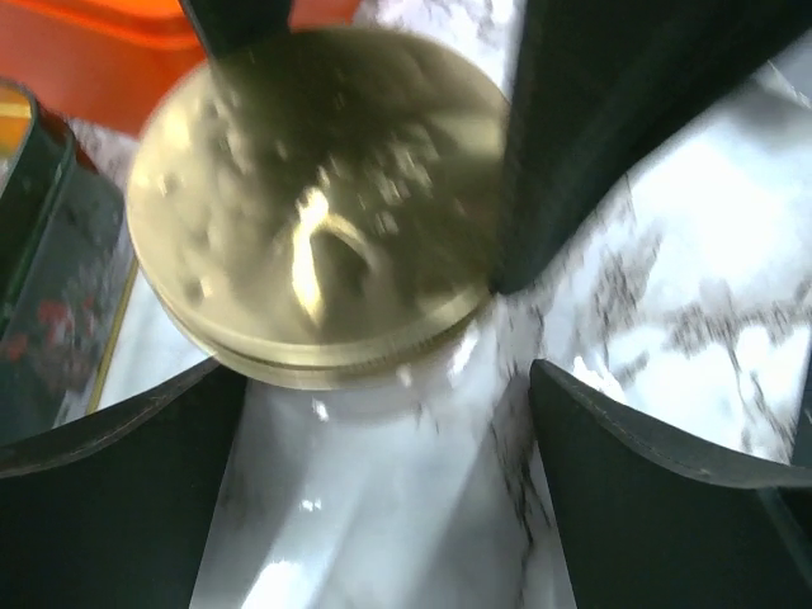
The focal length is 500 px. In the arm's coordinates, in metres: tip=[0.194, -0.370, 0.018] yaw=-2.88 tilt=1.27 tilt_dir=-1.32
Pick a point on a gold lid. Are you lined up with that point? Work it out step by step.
Gold lid: at (314, 187)
Going straight down, the gripper lands at: (388, 373)
Offset right in the picture ≈ -0.013 m
Offset up in the picture ≈ 0.020 m
Picture right, in the arm's axes = (cos(yaw), sin(yaw)) = (cos(-2.88), sin(-2.88)) = (-0.966, -0.259)
Picture up, in the arm's axes = (-sin(yaw), cos(yaw)) = (0.259, -0.966)
Move = offset right × picture right + offset up × picture up = -0.013 × (-0.966, -0.259) + 0.020 × (0.259, -0.966) = (0.018, -0.016) m
Target = tip + move = (0.194, -0.370) + (0.018, -0.016) = (0.212, -0.386) m
Length of the move = √(0.018² + (-0.016)²) = 0.024 m
Lined up (within 0.02 m)? 0.024 ≥ 0.02, so no
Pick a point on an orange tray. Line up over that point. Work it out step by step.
Orange tray: at (99, 60)
Going straight down, the gripper lands at: (388, 373)
Offset right in the picture ≈ -0.086 m
Offset up in the picture ≈ 0.086 m
Picture right, in the arm's axes = (cos(yaw), sin(yaw)) = (cos(-2.88), sin(-2.88)) = (-0.966, -0.259)
Picture up, in the arm's axes = (-sin(yaw), cos(yaw)) = (0.259, -0.966)
Move = offset right × picture right + offset up × picture up = -0.086 × (-0.966, -0.259) + 0.086 × (0.259, -0.966) = (0.105, -0.061) m
Target = tip + move = (0.194, -0.370) + (0.105, -0.061) = (0.299, -0.431) m
Length of the move = √(0.105² + (-0.061)²) = 0.121 m
Lined up before the move (within 0.02 m)? 0.121 ≥ 0.02, so no
